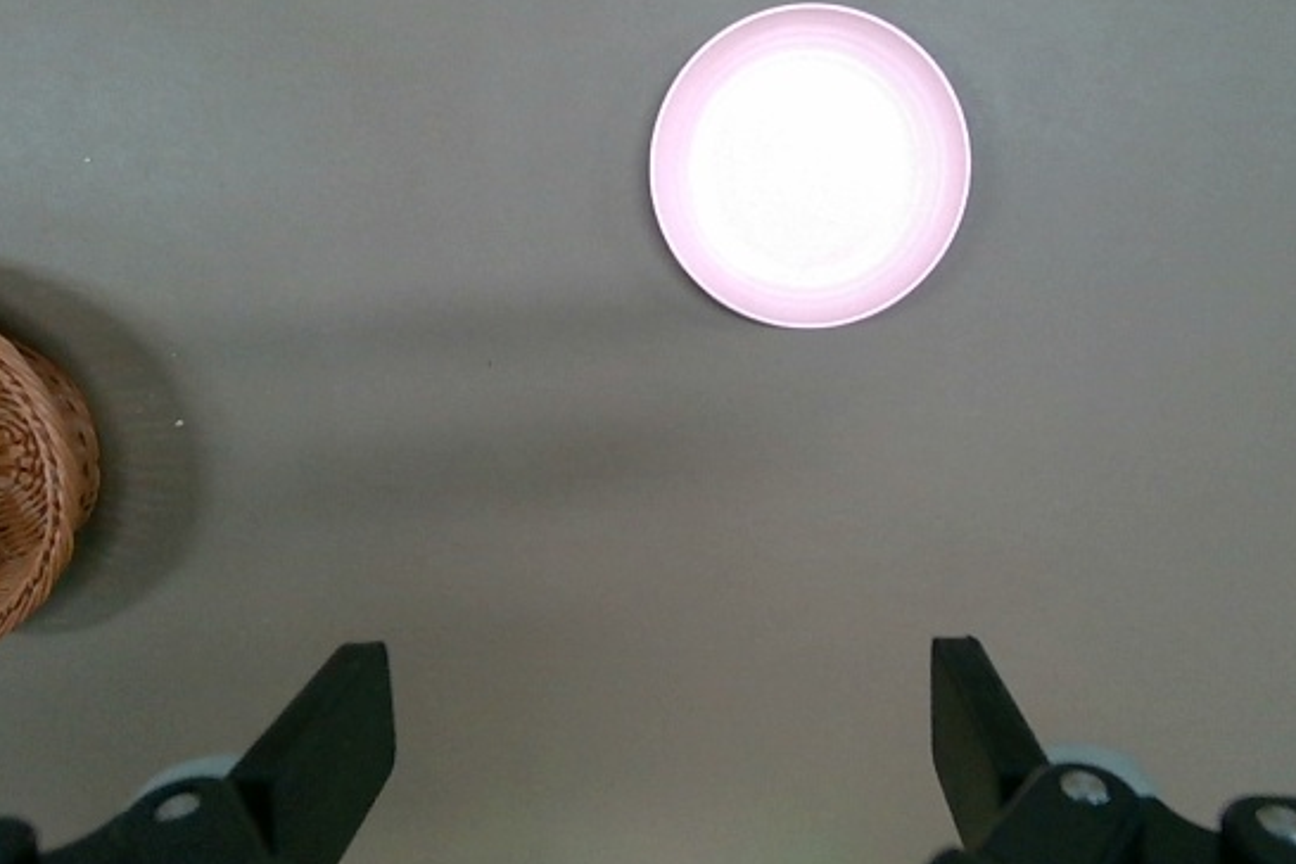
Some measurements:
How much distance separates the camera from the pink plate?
57.3 centimeters.
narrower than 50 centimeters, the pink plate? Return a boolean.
True
